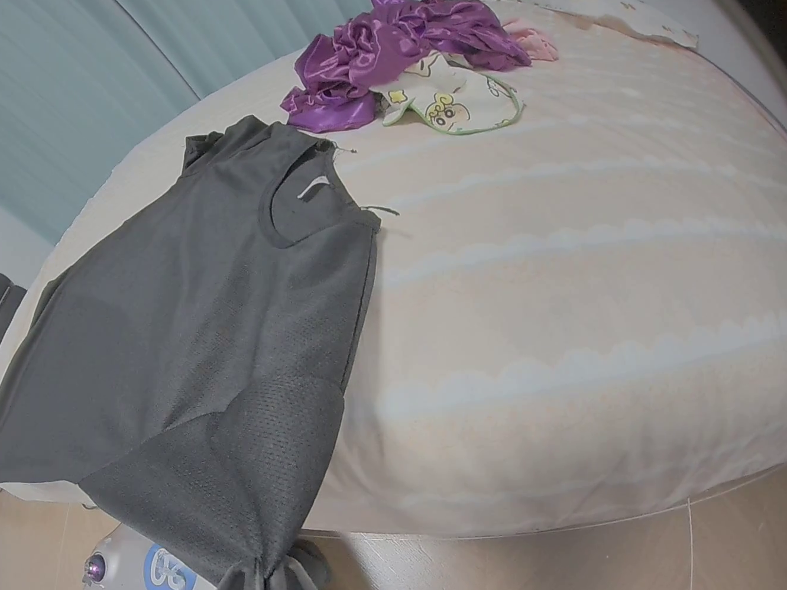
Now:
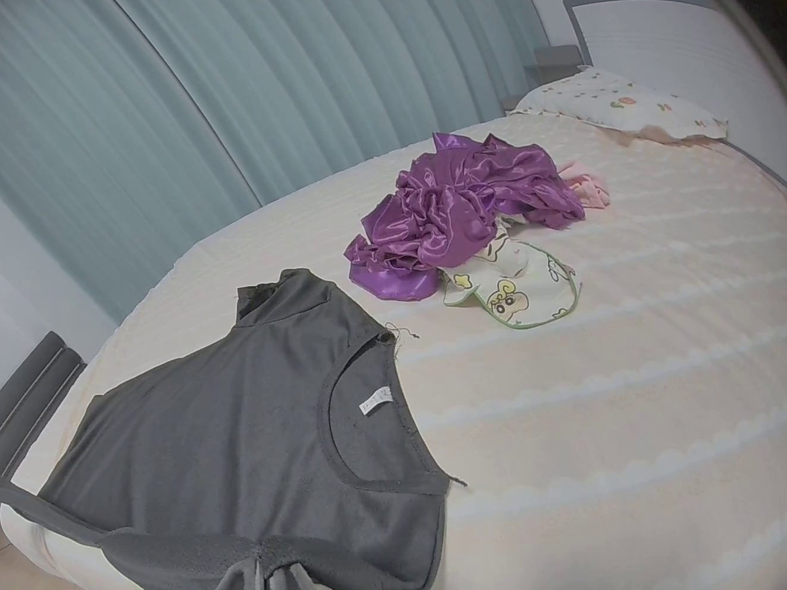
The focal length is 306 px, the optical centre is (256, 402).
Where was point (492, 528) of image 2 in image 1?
[450, 278]
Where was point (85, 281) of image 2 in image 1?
[23, 211]
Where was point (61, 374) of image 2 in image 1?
[12, 310]
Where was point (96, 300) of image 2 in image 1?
[38, 229]
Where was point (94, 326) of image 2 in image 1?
[40, 256]
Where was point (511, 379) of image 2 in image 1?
[454, 167]
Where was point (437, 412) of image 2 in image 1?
[378, 200]
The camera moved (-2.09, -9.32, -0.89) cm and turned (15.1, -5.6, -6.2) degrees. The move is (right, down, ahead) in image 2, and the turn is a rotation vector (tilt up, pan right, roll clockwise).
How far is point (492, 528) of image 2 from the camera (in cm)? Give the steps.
In image 1: (450, 278)
Lens distortion: too large to triangulate
Estimated depth ≈ 15.1 cm
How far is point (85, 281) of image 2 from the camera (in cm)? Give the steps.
In image 1: (23, 211)
Lens distortion: too large to triangulate
Estimated depth ≈ 219.4 cm
